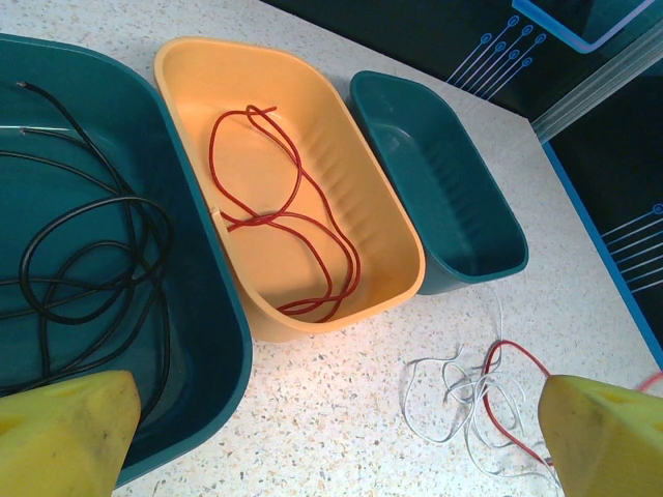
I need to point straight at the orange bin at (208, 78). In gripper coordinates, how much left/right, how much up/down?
left by 110 millimeters, then up by 47 millimeters
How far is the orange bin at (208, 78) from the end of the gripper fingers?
318 millimeters
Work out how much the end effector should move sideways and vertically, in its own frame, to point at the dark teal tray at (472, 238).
right by 155 millimeters, then down by 129 millimeters
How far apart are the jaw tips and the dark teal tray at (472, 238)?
407 millimeters
